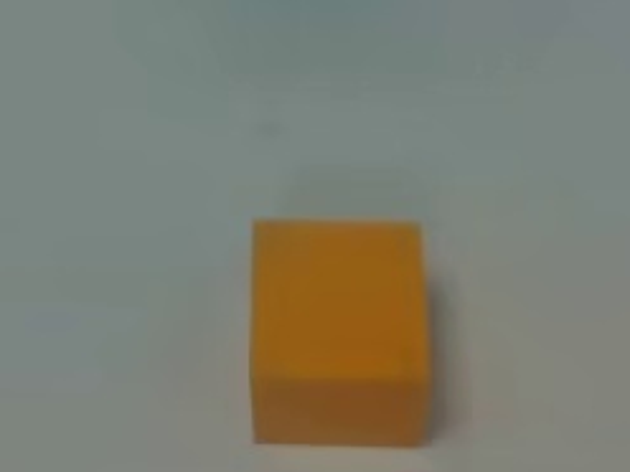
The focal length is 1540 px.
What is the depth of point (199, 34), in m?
0.449
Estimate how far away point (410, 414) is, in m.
0.353
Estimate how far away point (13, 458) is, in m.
0.368
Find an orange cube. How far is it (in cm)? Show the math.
Location: (339, 331)
Opposite edges: (341, 222), (341, 445)
Size in pixels = 445 - 222 = 223 px
Physical size ~ 5.2 cm
Distance = focal length * physical size / size in pixels = 1540 * 5.2 / 223 = 35.9 cm
